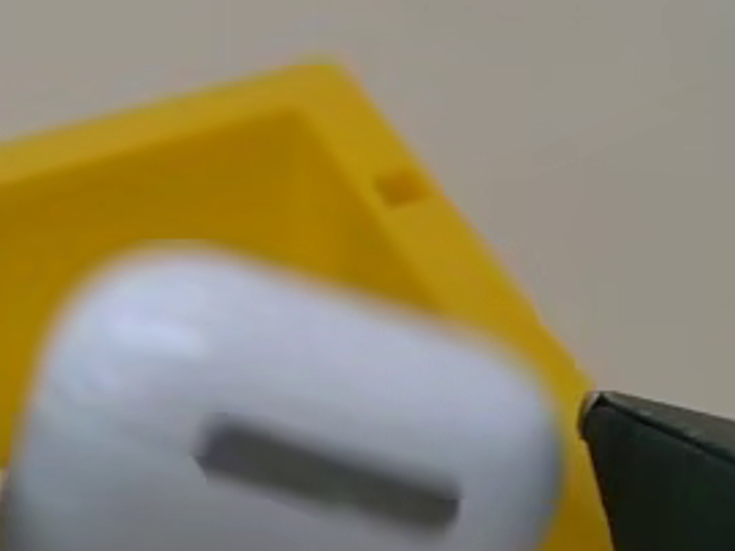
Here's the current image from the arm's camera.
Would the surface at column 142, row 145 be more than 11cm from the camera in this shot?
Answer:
Yes
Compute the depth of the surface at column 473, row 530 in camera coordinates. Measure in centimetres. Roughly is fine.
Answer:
9cm
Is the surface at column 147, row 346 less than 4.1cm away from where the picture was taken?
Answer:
No
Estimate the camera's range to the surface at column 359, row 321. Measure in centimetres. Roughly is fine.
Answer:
10cm
